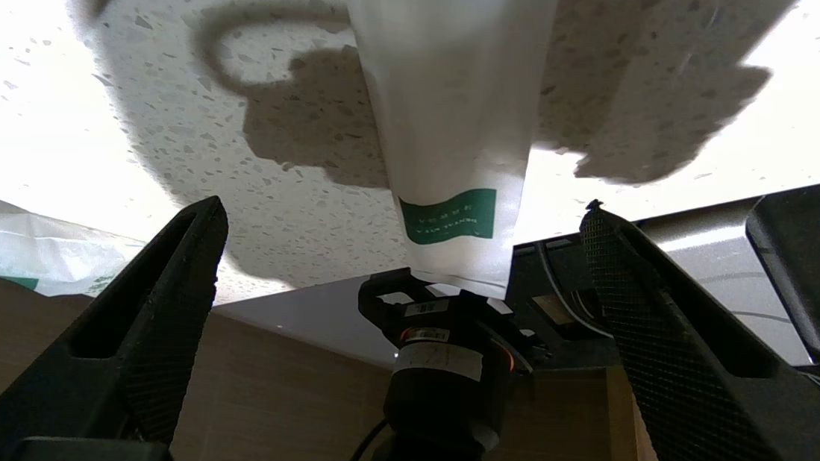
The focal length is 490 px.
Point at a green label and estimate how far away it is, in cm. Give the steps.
Position in the image: (459, 217)
Endpoints: (403, 221), (494, 212)
Apparent size = sqrt((494 - 403)^2 + (221 - 212)^2) = 91 px
Physical size: about 2.7 cm
Distance = focal length * physical size / apparent size = 490 * 2.7 / 91 = 14.5 cm
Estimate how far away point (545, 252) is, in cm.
27.8
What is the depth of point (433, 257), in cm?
16.9
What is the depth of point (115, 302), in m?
0.090
